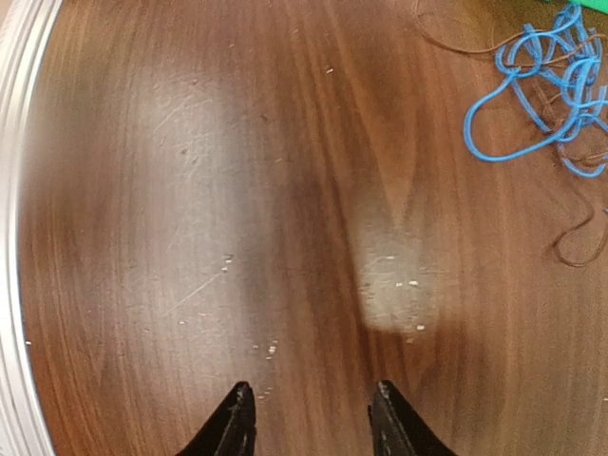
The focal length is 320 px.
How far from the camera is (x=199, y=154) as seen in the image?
16.2cm

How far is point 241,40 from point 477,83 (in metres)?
0.14

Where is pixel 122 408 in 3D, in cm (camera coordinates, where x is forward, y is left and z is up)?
(15.6, 11.7, -11.5)

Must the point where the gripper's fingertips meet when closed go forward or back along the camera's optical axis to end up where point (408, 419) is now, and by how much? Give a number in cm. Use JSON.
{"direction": "back", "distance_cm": 2.5}

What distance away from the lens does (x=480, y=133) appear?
0.477ft

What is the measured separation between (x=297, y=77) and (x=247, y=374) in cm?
15.6

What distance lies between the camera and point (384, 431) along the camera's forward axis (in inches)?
3.10

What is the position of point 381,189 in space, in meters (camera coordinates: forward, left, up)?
(0.149, -0.034, 0.017)

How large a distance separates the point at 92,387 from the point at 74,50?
0.831 ft

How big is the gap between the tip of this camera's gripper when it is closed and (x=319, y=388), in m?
0.06

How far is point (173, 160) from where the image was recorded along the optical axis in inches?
6.43

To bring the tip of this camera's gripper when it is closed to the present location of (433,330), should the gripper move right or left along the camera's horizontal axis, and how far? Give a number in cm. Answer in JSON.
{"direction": "right", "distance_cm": 5.8}

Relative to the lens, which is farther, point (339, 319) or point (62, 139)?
point (62, 139)

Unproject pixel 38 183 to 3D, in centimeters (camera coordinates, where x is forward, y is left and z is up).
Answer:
(17.7, 19.8, 3.1)

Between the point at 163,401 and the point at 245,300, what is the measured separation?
0.271ft

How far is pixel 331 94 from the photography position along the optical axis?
0.16 m

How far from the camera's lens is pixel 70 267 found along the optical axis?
0.17 m

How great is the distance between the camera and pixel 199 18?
0.562 ft

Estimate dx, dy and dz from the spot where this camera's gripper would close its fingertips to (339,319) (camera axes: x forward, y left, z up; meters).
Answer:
(0.054, -0.013, 0.011)

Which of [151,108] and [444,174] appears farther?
[151,108]

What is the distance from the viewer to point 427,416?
0.14 meters

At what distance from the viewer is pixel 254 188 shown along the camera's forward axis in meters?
0.16

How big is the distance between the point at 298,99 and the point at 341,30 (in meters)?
0.05

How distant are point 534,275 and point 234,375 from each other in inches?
6.39
